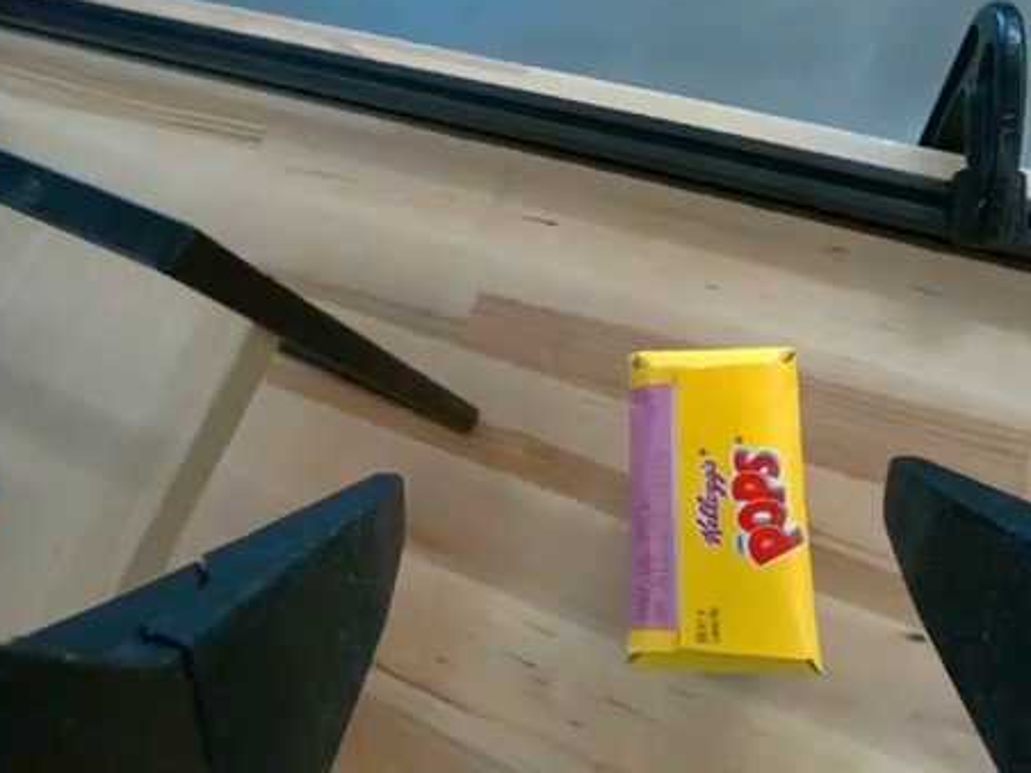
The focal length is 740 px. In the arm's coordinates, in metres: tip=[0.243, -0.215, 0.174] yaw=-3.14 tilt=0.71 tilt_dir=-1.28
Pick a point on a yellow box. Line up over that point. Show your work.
Yellow box: pixel (717, 511)
Spot straight below the gripper: (683, 528)
Offset right in the image ≈ 0.007 m
Offset up in the image ≈ 0.003 m
Image right, in the arm's axes = (cos(yaw), sin(yaw)) = (cos(-3.14), sin(-3.14)) = (-1.000, -0.002)
Image up, in the arm's axes = (-sin(yaw), cos(yaw)) = (0.002, -1.000)
Move = offset right × image right + offset up × image up = 0.007 × (-1.000, -0.002) + 0.003 × (0.002, -1.000) = (-0.007, -0.003) m
Goal = tip + move = (0.243, -0.215) + (-0.007, -0.003) = (0.236, -0.218) m
Length of the move = √((-0.007)² + (-0.003)²) = 0.008 m
Lined up already (within 0.02 m)? 0.008 < 0.02, so yes
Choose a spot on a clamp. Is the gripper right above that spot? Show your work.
Clamp: pixel (991, 110)
Spot straight below the gripper: (683, 528)
Offset right in the image ≈ 0.109 m
Offset up in the image ≈ 0.155 m
Image right, in the arm's axes = (cos(yaw), sin(yaw)) = (cos(-3.14), sin(-3.14)) = (-1.000, -0.002)
Image up, in the arm's axes = (-sin(yaw), cos(yaw)) = (0.002, -1.000)
Move = offset right × image right + offset up × image up = 0.109 × (-1.000, -0.002) + 0.155 × (0.002, -1.000) = (-0.109, -0.155) m
Goal = tip + move = (0.243, -0.215) + (-0.109, -0.155) = (0.134, -0.370) m
Length of the move = √((-0.109)² + (-0.155)²) = 0.189 m
Lined up (within 0.02 m)? 0.189 ≥ 0.02, so no
